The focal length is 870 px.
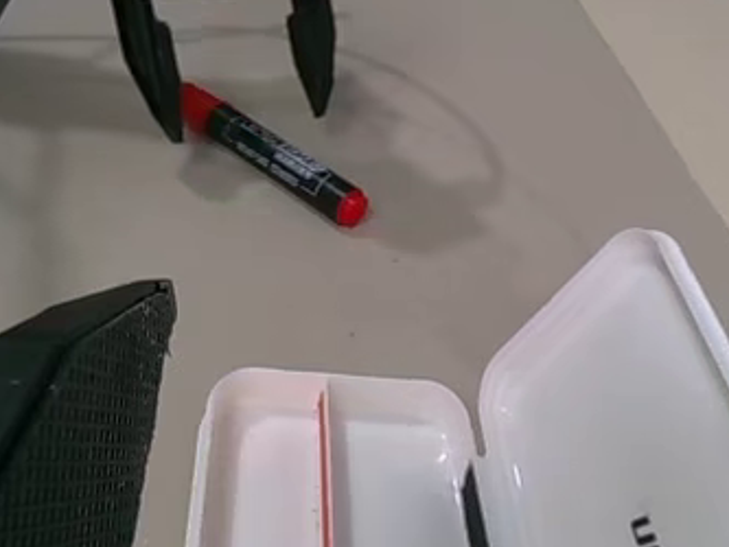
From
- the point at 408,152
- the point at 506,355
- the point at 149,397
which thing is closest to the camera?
the point at 149,397

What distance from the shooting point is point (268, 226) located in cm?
36.3

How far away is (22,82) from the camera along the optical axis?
1.376ft

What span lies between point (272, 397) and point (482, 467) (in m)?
0.07

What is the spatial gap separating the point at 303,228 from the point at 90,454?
0.954 ft

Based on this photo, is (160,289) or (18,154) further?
(18,154)

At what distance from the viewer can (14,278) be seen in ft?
1.05

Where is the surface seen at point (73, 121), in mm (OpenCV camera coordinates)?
(-134, -70, 400)

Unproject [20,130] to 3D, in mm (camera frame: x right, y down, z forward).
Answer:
(-154, -64, 390)

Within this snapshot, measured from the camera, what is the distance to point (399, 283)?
13.73 inches

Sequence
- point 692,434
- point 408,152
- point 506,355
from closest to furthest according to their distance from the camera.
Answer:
point 692,434, point 506,355, point 408,152

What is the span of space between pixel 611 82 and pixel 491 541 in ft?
1.17

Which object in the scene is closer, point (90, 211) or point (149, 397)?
point (149, 397)

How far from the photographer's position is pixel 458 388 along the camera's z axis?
12.16 inches

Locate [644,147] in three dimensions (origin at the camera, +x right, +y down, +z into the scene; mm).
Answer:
(157, -71, 475)

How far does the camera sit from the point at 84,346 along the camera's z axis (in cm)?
7.7

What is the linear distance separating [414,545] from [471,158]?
0.23m

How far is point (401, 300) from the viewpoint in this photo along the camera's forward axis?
34.0cm

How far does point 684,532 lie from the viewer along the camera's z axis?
20.1cm

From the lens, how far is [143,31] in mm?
343

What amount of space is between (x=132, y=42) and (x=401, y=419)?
18.4 cm

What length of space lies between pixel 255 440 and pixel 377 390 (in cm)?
4.3
